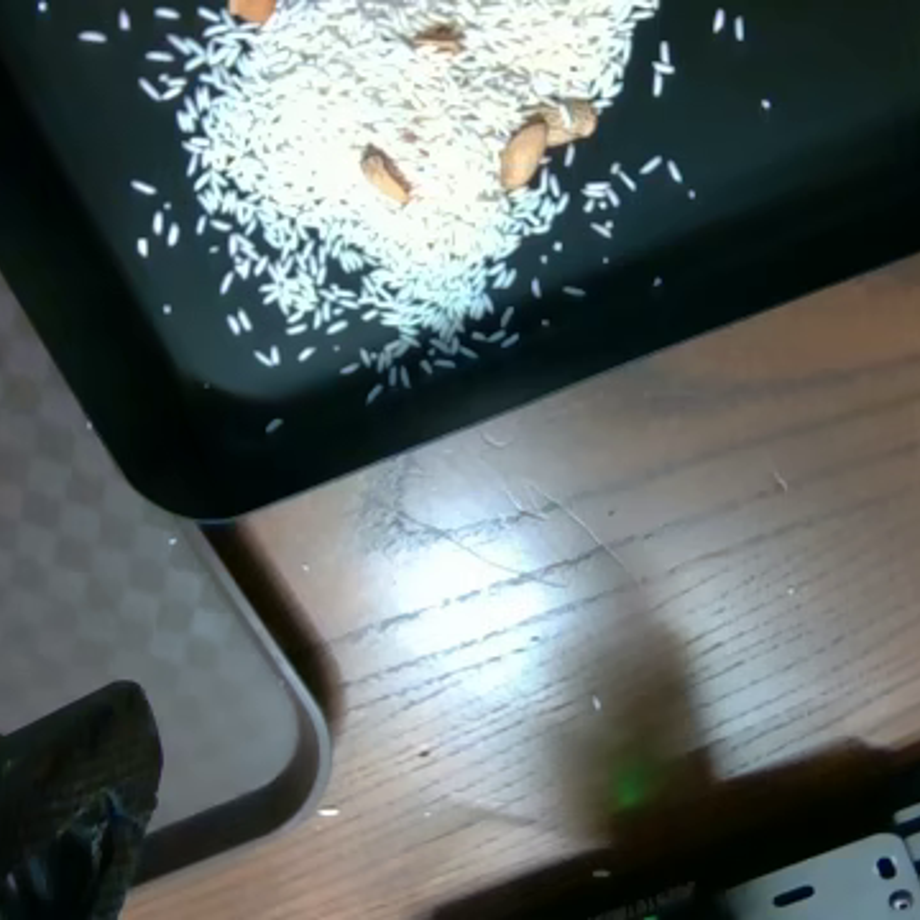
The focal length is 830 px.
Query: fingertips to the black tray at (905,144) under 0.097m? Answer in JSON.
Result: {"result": false}
